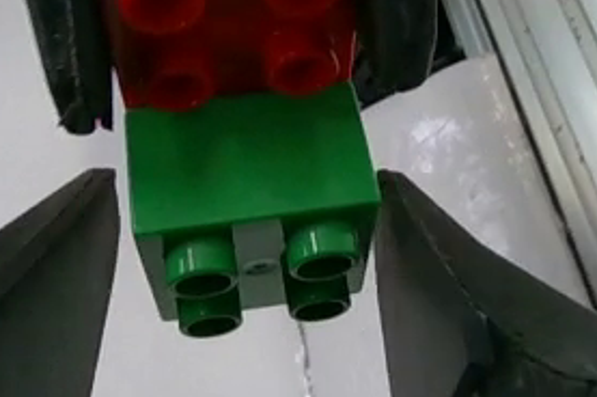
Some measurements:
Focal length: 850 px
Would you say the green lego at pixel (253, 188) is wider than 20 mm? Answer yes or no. Yes
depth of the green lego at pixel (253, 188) Around 0.108 m
